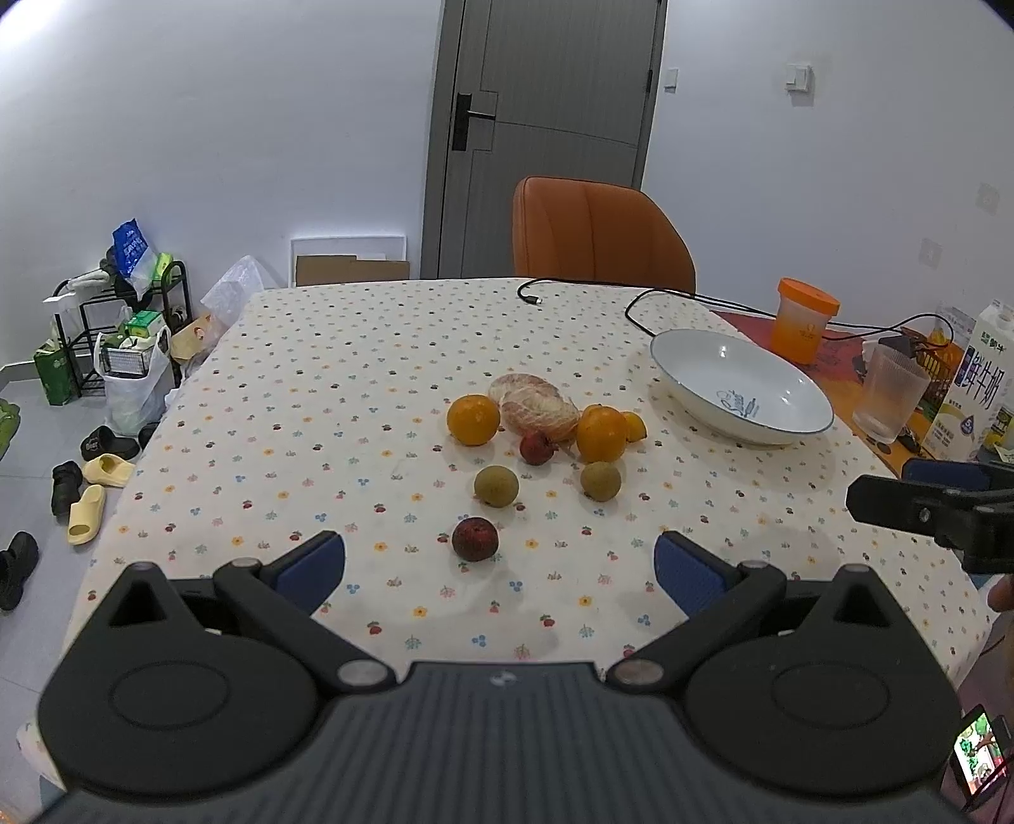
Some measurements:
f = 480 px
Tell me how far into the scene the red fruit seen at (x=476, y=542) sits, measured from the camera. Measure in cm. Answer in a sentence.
In camera coordinates, the red fruit seen at (x=476, y=542) has a depth of 25.4 centimetres.
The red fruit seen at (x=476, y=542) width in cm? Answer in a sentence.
The red fruit seen at (x=476, y=542) is roughly 2.6 centimetres across.
